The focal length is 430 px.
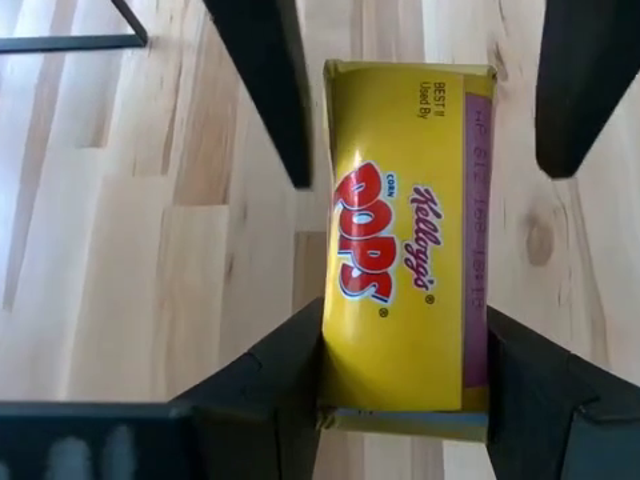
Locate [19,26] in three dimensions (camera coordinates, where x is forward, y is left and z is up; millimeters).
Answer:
(355, 230, 165)

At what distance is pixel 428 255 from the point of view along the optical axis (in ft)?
0.25

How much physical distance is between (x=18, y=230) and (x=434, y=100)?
1.042 feet

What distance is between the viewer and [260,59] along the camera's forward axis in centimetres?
7.4

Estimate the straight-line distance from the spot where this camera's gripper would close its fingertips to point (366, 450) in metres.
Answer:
0.17

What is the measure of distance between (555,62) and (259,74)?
5.8 cm

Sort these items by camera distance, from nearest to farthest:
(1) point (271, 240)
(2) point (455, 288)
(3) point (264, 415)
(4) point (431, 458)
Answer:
(3) point (264, 415)
(2) point (455, 288)
(4) point (431, 458)
(1) point (271, 240)

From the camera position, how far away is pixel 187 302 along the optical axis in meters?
0.28

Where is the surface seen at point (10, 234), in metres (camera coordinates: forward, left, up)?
(0.307, 0.206, 0.004)

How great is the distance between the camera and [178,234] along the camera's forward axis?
291mm

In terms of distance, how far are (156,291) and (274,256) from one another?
7.7 cm

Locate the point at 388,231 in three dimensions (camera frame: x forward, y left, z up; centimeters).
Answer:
(7.9, -1.3, 0.2)

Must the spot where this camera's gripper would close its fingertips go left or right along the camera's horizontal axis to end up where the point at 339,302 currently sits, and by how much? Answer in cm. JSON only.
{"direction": "left", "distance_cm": 1.7}

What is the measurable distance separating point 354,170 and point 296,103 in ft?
0.05

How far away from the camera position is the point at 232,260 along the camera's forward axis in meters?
0.28

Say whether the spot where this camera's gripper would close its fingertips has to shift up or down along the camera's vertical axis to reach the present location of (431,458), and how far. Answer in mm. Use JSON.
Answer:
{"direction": "down", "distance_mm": 102}

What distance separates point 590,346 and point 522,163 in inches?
4.76

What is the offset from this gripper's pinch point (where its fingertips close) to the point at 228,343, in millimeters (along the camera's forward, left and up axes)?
(159, 75, -43)

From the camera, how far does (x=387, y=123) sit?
3.20 inches

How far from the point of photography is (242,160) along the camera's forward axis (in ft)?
0.98

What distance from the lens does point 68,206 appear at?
0.31m

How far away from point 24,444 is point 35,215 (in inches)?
12.53

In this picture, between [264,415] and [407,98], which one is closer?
[264,415]

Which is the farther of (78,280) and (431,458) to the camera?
(78,280)

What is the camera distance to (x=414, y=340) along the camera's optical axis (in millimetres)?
76

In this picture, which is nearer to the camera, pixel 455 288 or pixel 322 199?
pixel 455 288

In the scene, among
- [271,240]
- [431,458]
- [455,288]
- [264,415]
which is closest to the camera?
[264,415]
